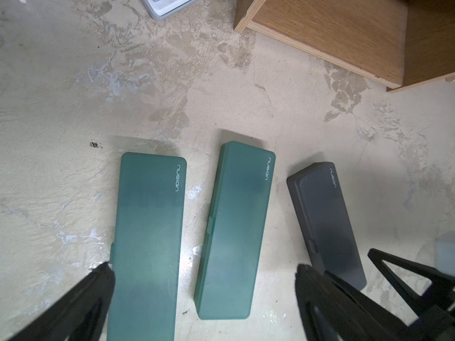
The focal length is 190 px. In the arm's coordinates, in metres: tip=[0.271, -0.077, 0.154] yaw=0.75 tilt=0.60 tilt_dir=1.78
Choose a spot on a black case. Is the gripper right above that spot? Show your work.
Black case: pixel (314, 185)
Spot straight below the gripper: (171, 220)
Gap right in the image ≈ 0.194 m
Gap up in the image ≈ 0.031 m
Image right, in the arm's axes = (cos(yaw), sin(yaw)) = (cos(0.75), sin(0.75)) = (0.732, 0.682)
Image up, in the arm's axes = (-sin(yaw), cos(yaw)) = (-0.682, 0.732)
Move = gap right * image right + gap up * image up = 0.194 * (0.732, 0.682) + 0.031 * (-0.682, 0.732) = (0.121, 0.155) m
Target = tip + move = (0.271, -0.077) + (0.121, 0.155) = (0.392, 0.078) m
Distance to move = sqrt(0.121^2 + 0.155^2) = 0.197 m
Lined up (within 0.02 m)? 0.197 >= 0.02, so no
